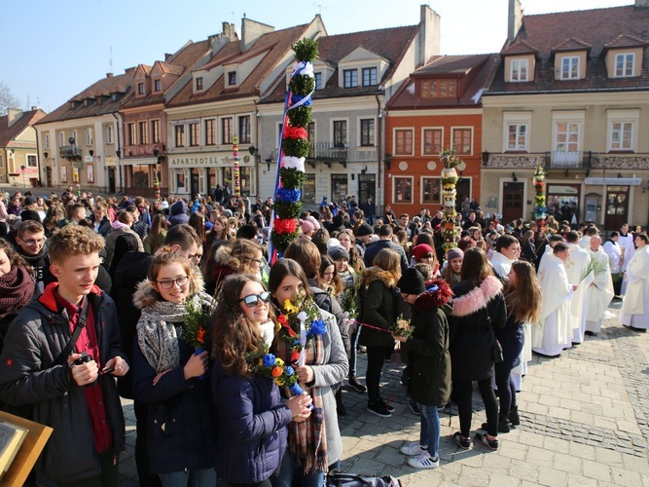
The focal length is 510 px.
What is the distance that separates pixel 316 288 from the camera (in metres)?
4.50

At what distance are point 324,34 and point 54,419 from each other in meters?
36.1

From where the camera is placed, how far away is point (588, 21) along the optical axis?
27710 mm

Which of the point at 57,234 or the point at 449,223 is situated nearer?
the point at 57,234

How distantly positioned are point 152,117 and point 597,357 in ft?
122

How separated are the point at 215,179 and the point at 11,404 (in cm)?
3389

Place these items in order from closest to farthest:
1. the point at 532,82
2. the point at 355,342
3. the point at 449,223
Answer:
the point at 355,342, the point at 449,223, the point at 532,82

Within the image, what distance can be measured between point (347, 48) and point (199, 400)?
32.4m

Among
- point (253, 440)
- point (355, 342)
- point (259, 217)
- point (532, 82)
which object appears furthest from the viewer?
point (532, 82)

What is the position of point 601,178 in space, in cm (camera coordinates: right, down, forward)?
(1383, -323, 2526)

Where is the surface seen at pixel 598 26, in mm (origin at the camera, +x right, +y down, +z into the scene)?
(14699, -11597, 27139)

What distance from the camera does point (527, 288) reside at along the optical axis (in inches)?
212

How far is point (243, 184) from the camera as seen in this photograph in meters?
34.8

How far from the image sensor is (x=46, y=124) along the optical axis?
47772 millimetres

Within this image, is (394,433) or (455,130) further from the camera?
(455,130)

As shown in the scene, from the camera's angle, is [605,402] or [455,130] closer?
[605,402]

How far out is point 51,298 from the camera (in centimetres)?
308

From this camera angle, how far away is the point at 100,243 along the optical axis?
3260 millimetres

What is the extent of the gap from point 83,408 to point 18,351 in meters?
0.51

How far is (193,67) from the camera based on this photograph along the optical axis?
38.9 meters

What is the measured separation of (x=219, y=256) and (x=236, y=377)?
2075mm

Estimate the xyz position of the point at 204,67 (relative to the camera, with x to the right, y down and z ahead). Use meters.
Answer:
(-8.39, -12.33, 36.39)

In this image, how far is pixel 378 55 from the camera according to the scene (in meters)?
30.2
